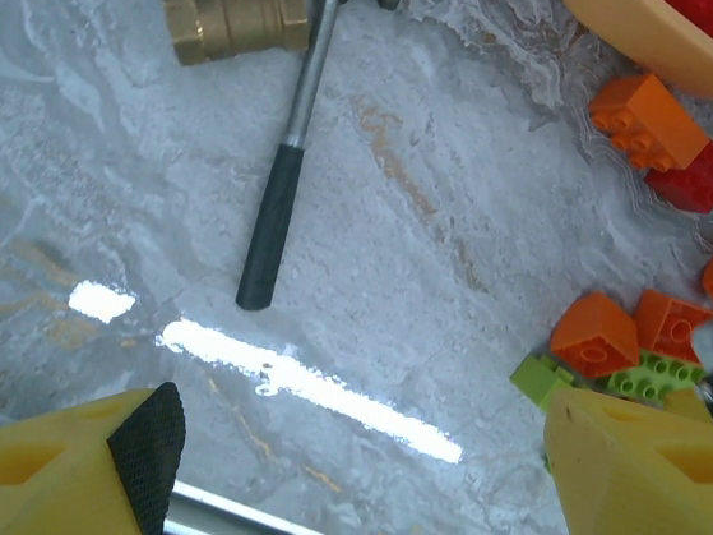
- Report the horizontal and vertical correction that brings the gripper in line with the hammer at (286, 139). (Unit: cm) A rough figure will do. Count right and up as positive.
= [-3, +1]
- Based on this wrist cam shot, is the brass valve at (230, 12) left of where the TCP is now? Reply YES or NO.
= YES
- Given the gripper's current pointing direction, how far ahead of the fingertips is the hammer at (286, 139) (cm)? A rough figure will do.
= 16
